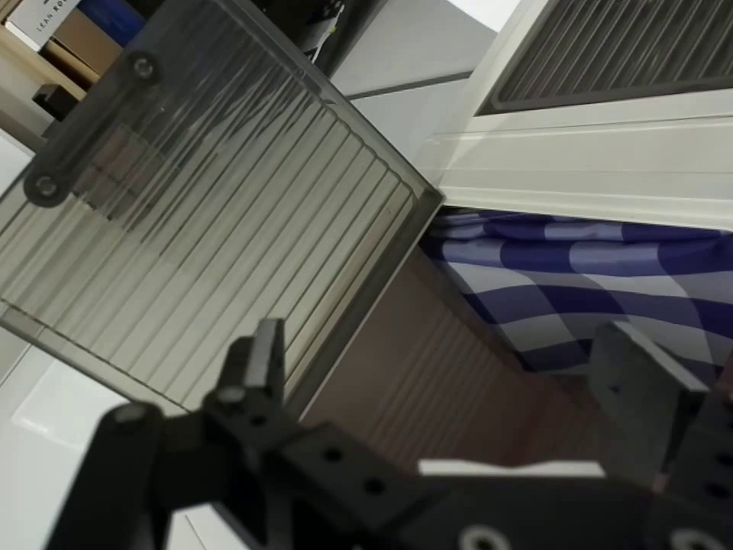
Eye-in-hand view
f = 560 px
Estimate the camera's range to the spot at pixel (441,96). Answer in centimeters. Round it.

112 centimeters

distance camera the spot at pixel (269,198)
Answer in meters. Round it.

0.32 meters

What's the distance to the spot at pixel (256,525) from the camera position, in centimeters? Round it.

11 centimeters

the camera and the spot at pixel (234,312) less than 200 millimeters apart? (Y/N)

N

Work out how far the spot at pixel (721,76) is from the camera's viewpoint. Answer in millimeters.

252 millimeters

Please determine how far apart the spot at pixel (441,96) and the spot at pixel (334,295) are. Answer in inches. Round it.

34 inches

